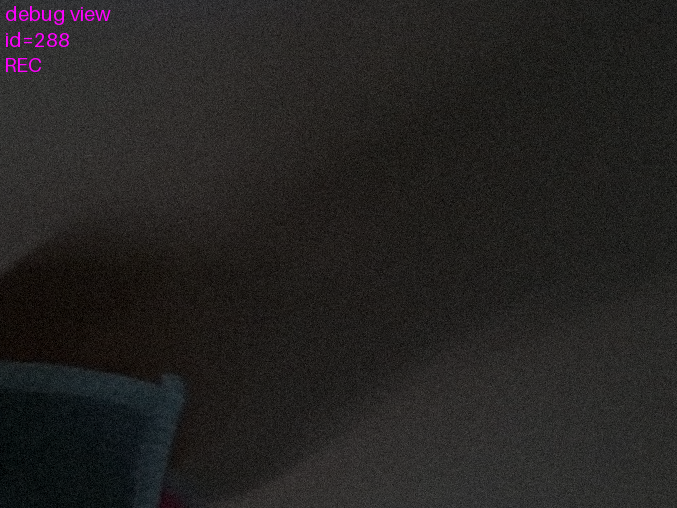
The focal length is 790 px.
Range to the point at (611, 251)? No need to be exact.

The point at (611, 251) has a depth from the camera of 21 centimeters.

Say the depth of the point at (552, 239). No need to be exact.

The z-distance from the camera to the point at (552, 239) is 21 centimeters.

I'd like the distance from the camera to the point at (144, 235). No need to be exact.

The image puts the point at (144, 235) at a depth of 19 centimeters.

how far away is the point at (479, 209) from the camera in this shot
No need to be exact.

From where the picture was taken, the point at (479, 209) is about 20 centimeters away.

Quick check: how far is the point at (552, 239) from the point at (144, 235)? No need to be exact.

The segment joining the point at (552, 239) and the point at (144, 235) has a length of 10 centimeters.

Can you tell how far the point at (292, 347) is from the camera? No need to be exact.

Measured from the camera, the point at (292, 347) is 21 centimeters away.

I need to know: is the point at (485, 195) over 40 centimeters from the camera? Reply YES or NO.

NO.

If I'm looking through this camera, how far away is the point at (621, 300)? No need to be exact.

The image puts the point at (621, 300) at a depth of 22 centimeters.

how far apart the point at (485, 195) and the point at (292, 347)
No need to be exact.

A string stretched from the point at (485, 195) to the point at (292, 347) would measure 6 centimeters.

